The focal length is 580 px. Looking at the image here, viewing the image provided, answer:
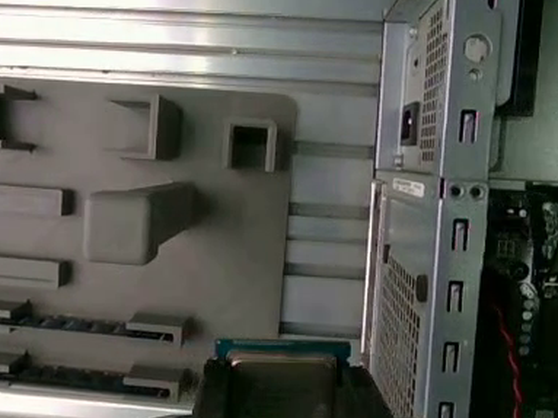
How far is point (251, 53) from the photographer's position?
37.2 centimetres

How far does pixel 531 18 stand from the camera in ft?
0.66

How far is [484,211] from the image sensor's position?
7.96 inches

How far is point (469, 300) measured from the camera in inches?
8.06

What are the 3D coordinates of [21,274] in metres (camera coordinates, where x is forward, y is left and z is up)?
(0.373, 0.169, -0.043)

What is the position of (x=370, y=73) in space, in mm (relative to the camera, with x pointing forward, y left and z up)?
(370, -58, 86)

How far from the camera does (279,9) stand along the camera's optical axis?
36.9 cm

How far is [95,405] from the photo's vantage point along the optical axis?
39.3cm

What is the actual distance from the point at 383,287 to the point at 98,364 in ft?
0.66

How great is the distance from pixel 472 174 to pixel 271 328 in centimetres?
21.2

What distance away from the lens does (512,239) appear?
0.36 metres

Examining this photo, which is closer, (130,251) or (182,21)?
(130,251)

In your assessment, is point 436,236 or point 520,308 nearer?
point 436,236

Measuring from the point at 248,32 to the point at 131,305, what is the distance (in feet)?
0.64

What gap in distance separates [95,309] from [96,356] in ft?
0.10

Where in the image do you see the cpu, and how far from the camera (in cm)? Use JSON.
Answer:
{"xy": [281, 408], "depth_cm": 15.8}

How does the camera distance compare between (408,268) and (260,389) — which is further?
(408,268)

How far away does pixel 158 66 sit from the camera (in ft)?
1.23
